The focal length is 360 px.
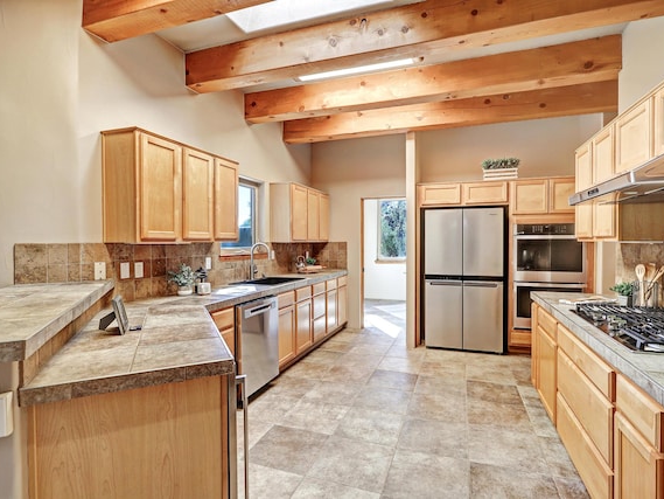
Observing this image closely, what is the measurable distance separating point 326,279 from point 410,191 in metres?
1.62

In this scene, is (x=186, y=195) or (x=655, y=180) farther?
(x=186, y=195)

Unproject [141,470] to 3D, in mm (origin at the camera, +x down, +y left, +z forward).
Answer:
(760, 654, 1243)

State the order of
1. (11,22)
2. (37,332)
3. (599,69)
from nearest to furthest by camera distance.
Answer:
(37,332), (11,22), (599,69)

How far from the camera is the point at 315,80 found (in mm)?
3790

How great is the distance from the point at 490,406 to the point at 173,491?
8.52ft

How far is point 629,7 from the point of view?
2.10 metres

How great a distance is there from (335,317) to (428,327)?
133 cm

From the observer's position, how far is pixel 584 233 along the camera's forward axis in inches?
121

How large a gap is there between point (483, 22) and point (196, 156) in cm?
235

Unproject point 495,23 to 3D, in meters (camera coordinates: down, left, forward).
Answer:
(-1.49, -1.08, 2.32)

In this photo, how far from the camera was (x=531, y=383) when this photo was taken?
3.42 m

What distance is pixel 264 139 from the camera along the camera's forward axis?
15.1ft

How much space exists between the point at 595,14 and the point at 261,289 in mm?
3215

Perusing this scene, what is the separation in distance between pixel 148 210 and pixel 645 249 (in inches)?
143

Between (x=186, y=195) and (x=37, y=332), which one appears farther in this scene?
(x=186, y=195)

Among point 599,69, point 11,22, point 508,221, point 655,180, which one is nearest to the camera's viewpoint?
point 655,180

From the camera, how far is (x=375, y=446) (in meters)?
2.39

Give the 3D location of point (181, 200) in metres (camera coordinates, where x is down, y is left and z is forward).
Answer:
(-0.38, 1.18, 2.83)

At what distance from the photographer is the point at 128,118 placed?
274 cm

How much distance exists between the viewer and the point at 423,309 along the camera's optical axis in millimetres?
4938

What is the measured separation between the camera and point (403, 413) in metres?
2.87

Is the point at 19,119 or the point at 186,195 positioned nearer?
the point at 19,119
